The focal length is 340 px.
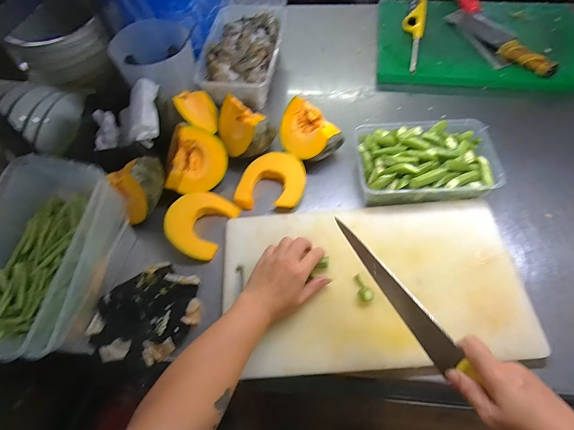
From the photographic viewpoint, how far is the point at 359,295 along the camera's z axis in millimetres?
502

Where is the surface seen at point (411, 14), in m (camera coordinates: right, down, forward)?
(0.305, -0.494, 0.843)

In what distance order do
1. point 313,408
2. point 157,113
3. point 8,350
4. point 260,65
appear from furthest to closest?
point 313,408 > point 260,65 > point 157,113 > point 8,350

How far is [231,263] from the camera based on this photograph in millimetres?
550

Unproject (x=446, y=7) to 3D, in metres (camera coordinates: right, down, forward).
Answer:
(0.404, -0.526, 0.868)

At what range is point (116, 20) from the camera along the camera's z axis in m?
0.817

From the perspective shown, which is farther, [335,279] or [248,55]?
[248,55]

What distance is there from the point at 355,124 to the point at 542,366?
471mm

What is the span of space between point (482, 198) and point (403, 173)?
0.495 feet

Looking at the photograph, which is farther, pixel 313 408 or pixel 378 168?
pixel 313 408

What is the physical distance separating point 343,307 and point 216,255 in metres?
0.223

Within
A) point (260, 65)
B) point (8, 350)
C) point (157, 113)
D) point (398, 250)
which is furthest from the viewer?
point (260, 65)

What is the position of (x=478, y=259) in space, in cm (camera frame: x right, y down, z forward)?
(29.5, 6.9, 53.0)

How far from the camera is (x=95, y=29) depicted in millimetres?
916

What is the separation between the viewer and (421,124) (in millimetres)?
638

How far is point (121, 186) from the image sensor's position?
1.795 ft

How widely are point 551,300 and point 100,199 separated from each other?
26.40 inches

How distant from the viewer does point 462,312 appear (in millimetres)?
490

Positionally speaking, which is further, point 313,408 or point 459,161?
point 313,408

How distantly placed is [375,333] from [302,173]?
0.292 metres

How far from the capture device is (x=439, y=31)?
804mm

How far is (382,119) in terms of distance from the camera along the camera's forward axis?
0.717 metres

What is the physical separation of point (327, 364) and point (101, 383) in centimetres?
61.1
